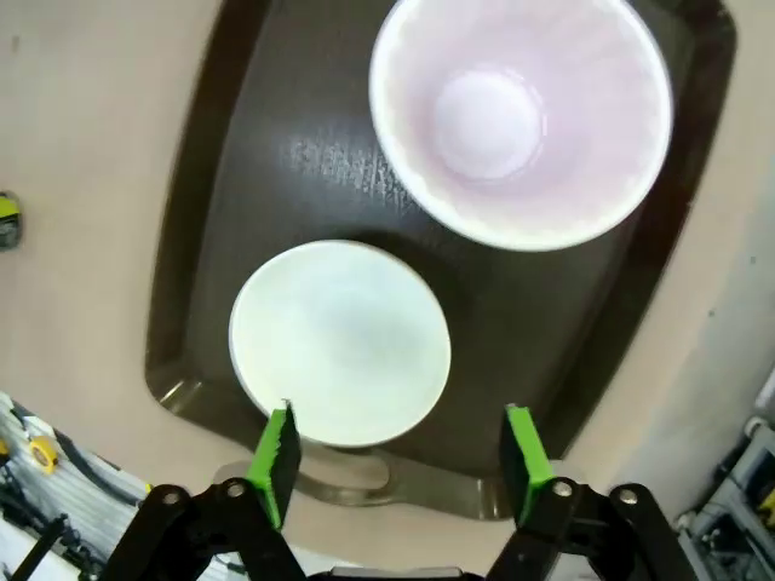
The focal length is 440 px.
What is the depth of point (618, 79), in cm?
12.7
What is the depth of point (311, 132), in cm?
23.5
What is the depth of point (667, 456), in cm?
133.6
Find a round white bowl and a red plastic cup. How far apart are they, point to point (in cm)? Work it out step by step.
Round white bowl: pixel (340, 343), depth ≈ 21.9 cm
Red plastic cup: pixel (521, 121), depth ≈ 21.7 cm
Difference across the image ≈ 15.2 cm
Depth difference = 21.9 − 21.7 = 0.2 cm
Total distance = √(difference across the image² + depth difference²) = √(15.2² + 0.2²) = 15.2 cm
